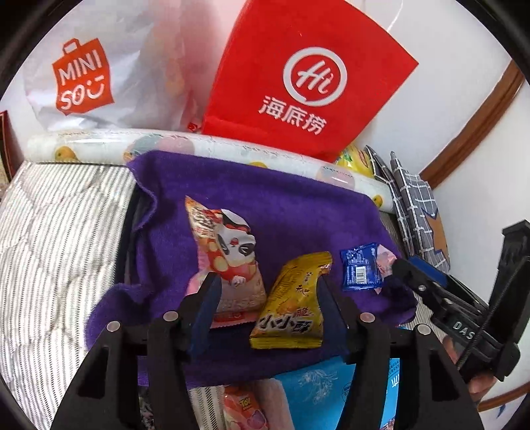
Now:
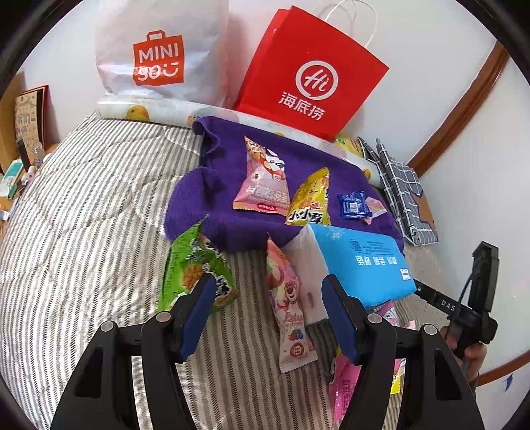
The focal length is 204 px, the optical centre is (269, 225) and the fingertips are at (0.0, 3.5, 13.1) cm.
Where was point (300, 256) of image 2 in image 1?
[270, 406]
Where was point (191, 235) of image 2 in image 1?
out of view
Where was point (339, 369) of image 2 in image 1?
out of view
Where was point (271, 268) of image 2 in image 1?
[228, 422]
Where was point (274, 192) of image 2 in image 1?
[237, 301]
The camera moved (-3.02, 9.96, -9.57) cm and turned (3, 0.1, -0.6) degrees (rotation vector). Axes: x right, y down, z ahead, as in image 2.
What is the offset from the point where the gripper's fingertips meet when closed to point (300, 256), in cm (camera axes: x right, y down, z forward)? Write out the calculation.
Same point in image 1: (270, 406)
Lens distortion: too large to triangulate
Depth ≈ 18.8 cm
Right of the camera ≈ 3.0 cm
Down from the camera ≈ 3.0 cm
From the fingertips = (right, down, depth) − fingertips = (3.0, 3.0, 18.8) − (0.0, 3.5, 13.1) = (3.0, -0.5, 5.7) cm
Between the fingers? no
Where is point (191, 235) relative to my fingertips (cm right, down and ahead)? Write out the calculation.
Same point in image 1: out of view, so can't triangulate
Depth ≈ 12.3 cm
Right of the camera ≈ -4.9 cm
Down from the camera ≈ 0.6 cm
From the fingertips = (right, down, depth) − fingertips = (-4.9, 0.6, 12.3) − (0.0, 3.5, 13.1) = (-4.9, -2.9, -0.8) cm
Between the fingers? no
